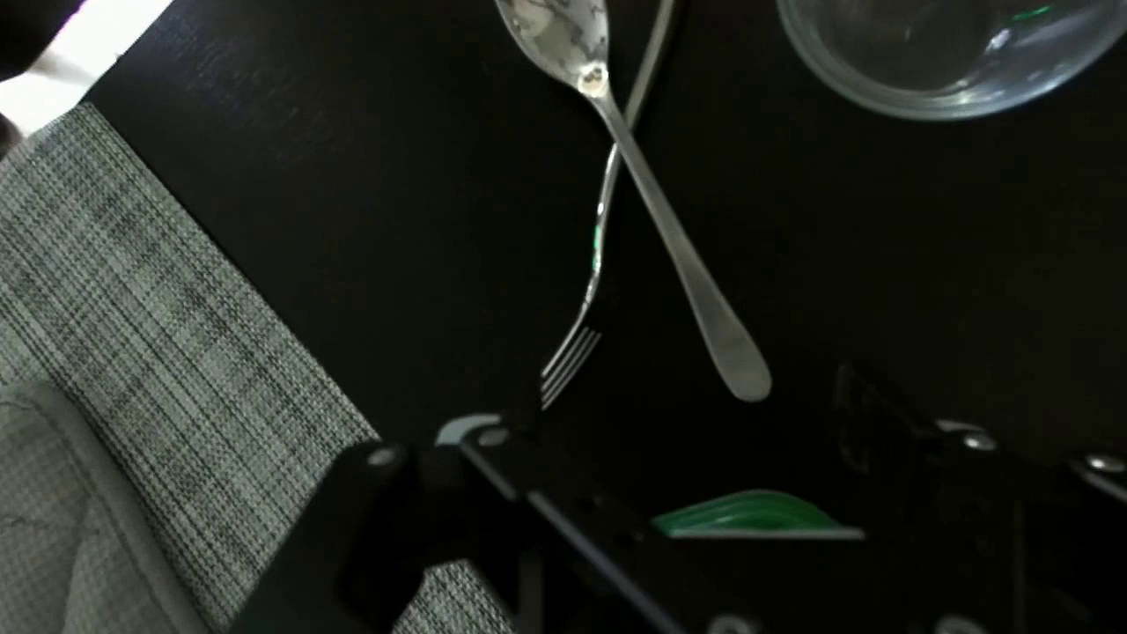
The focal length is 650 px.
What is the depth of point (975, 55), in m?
0.198
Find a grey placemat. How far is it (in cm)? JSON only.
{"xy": [138, 324], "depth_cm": 25.1}
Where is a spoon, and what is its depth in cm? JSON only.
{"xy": [557, 27], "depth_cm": 22.5}
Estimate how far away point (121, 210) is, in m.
0.257
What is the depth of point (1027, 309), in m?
0.189
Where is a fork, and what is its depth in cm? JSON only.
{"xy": [585, 333], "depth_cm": 21.7}
